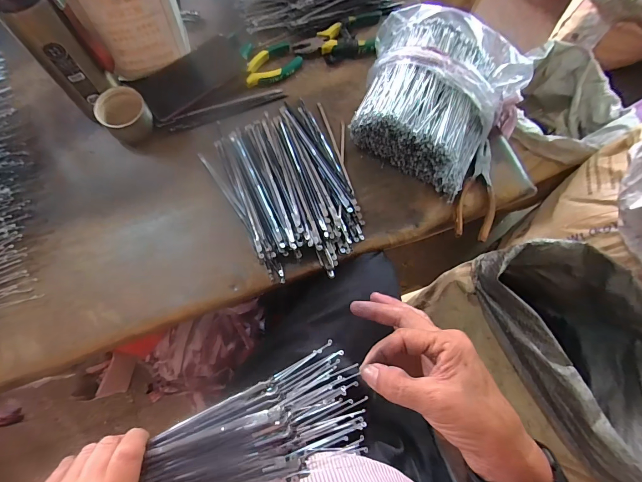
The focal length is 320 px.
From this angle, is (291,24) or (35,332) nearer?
(35,332)

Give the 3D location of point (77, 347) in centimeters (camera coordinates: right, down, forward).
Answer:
(-30.1, 13.1, 37.2)

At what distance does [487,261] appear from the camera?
1.811 feet

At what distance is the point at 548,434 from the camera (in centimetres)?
51.1

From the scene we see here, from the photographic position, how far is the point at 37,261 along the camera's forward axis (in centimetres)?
39.5

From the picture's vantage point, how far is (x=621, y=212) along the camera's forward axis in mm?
589

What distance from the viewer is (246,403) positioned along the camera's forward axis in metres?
0.243

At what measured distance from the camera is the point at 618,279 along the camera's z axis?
1.895ft

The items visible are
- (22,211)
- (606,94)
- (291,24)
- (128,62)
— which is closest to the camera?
(22,211)

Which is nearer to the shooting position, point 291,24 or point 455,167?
point 455,167

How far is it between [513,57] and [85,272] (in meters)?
0.625

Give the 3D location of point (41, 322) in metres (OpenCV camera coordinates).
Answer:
(-0.345, 0.100, 0.371)

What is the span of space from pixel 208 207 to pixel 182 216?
39mm

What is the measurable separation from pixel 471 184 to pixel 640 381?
1.634 ft

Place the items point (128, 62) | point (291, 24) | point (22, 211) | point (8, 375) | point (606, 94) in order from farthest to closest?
point (606, 94)
point (291, 24)
point (128, 62)
point (22, 211)
point (8, 375)

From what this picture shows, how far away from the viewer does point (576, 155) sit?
745mm

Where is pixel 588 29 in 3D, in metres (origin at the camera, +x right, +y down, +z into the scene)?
(1.003, -0.794, 1.319)

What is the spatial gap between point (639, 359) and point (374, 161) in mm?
615

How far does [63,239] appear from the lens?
41.0 centimetres

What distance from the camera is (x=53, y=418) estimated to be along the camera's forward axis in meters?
0.882

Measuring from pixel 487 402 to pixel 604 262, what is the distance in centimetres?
49.7

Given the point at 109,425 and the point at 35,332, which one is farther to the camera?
the point at 109,425

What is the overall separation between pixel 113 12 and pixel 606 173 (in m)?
0.844
